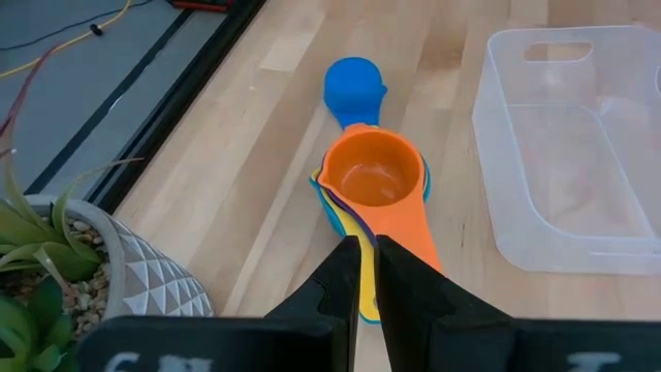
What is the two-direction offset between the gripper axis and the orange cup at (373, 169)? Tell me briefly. The gripper should go 2.3 cm right and 2.5 cm down.
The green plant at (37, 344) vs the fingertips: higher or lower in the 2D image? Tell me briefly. The green plant at (37, 344) is lower in the 2D image.
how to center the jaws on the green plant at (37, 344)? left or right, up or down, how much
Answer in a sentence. The in-plane displacement between the gripper axis and the green plant at (37, 344) amounts to 12.8 cm left and 4.8 cm down.
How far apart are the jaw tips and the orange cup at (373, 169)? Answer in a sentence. The distance separating the orange cup at (373, 169) from the fingertips is 17.8 cm.
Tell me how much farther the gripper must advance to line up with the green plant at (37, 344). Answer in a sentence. The gripper's remaining advance to be level with the green plant at (37, 344) is 0.7 cm.
